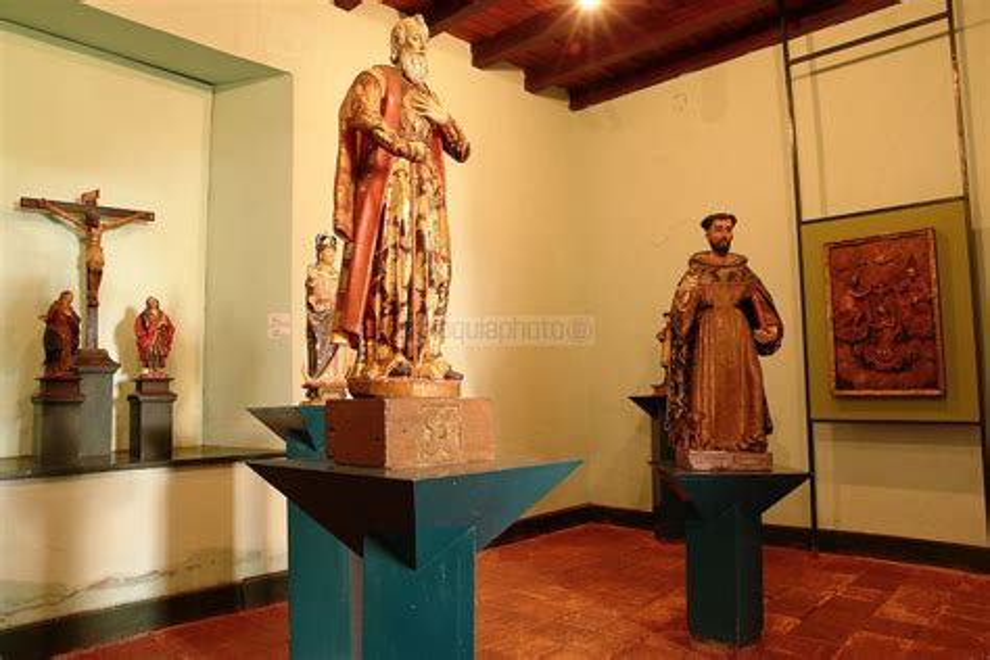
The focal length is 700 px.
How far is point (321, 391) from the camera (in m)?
3.207
